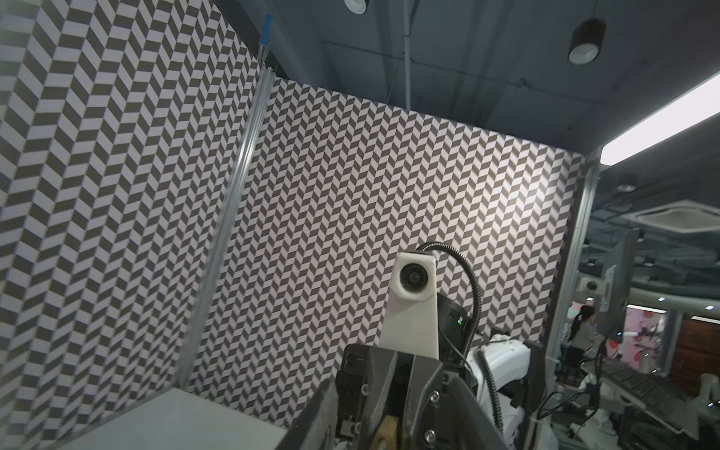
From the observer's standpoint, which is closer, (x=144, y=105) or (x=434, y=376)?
(x=434, y=376)

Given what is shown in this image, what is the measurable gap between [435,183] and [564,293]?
46.2 cm

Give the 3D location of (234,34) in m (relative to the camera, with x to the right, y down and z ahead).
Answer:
(-0.407, -0.525, 0.663)

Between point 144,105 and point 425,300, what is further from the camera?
point 144,105

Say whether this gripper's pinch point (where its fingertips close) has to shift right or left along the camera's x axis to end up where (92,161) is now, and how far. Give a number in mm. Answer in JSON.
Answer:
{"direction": "left", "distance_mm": 534}

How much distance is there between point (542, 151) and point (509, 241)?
28.0 cm

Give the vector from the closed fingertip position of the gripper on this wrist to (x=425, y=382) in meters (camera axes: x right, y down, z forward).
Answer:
(0.022, 0.025, 0.057)

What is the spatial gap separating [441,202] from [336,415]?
0.73m

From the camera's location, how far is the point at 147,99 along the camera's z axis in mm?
510

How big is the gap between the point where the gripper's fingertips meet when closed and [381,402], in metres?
0.05

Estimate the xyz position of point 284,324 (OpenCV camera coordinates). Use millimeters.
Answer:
(-322, 227, 777)

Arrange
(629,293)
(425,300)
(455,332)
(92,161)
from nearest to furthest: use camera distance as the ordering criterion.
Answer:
(425,300)
(455,332)
(92,161)
(629,293)

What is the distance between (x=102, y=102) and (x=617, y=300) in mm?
1111

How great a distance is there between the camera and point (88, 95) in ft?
1.41

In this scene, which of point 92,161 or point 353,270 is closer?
point 92,161

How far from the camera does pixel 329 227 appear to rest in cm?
78.5

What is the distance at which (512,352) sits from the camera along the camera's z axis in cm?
40.7

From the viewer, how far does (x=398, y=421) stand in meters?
0.12

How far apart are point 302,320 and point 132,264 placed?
41.6 centimetres

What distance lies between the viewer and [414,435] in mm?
114

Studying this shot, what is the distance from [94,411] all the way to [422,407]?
2.765 feet

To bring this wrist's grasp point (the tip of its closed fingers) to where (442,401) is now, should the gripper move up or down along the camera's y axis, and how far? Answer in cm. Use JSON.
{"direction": "down", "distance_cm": 4.7}

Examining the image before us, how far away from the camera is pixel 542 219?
757mm

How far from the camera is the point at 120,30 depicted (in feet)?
1.47

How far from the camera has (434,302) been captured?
7.91 inches

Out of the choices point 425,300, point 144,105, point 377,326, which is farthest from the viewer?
point 377,326

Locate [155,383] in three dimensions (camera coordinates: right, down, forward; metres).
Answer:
(-0.647, 0.349, 0.691)
